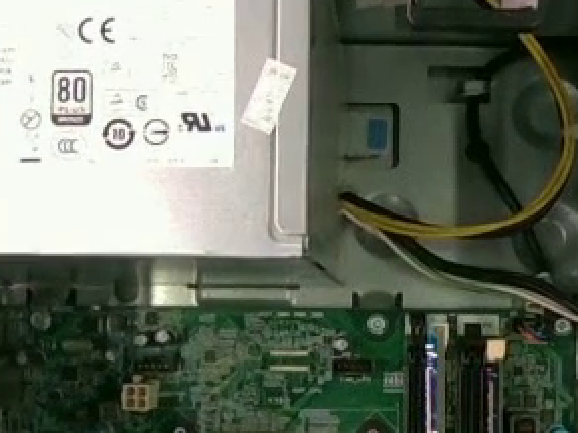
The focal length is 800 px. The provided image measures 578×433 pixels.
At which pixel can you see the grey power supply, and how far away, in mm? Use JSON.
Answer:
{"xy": [35, 77], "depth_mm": 185}

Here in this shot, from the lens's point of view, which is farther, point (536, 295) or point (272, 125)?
point (536, 295)

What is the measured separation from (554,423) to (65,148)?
20.9 cm

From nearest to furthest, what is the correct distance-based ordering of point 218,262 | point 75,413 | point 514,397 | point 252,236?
1. point 252,236
2. point 218,262
3. point 514,397
4. point 75,413

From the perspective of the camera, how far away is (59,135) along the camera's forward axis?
0.18m

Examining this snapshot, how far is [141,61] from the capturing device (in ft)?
0.60

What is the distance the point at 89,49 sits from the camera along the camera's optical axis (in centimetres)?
18.4

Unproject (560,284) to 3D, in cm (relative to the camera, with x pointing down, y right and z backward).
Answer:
(2.7, 10.7, -30.6)

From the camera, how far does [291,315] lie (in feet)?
1.03

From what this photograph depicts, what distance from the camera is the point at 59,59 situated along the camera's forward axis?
0.18 meters

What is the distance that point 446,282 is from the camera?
0.31 metres

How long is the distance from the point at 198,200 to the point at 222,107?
0.02m

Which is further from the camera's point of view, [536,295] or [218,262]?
[536,295]

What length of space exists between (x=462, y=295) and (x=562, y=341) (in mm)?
43

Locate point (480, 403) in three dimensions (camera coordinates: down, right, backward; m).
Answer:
(0.071, 0.072, -0.293)

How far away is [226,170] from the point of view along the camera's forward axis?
17.7cm

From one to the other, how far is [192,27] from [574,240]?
19.3 centimetres

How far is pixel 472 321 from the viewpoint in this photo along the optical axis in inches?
11.81
